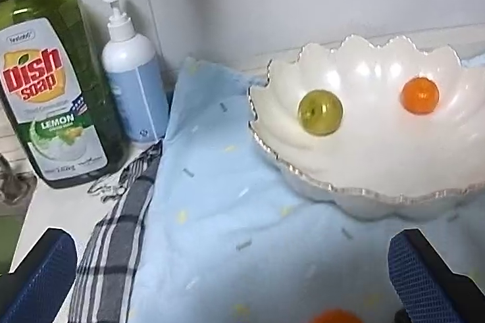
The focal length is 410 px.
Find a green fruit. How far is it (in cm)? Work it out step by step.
Location: (320, 113)
Endpoints: (320, 89), (320, 136)
Size in the image = 136 - 89 = 47 px
Real size ≈ 4.9 cm
Distance = focal length * real size / size in the image = 410 * 4.9 / 47 = 42.7 cm
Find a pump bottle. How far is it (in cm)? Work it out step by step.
Location: (131, 66)
Endpoints: (106, 74), (158, 58)
Size in the image = sqrt((158 - 106)^2 + (74 - 58)^2) = 54 px
Real size ≈ 5.8 cm
Distance = focal length * real size / size in the image = 410 * 5.8 / 54 = 44.0 cm
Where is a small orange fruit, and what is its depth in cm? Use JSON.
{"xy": [420, 95], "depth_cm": 42.5}
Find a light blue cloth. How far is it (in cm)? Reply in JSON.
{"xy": [237, 264], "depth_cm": 31.5}
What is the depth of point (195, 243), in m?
0.339
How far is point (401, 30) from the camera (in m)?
0.507
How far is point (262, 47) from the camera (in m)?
0.496
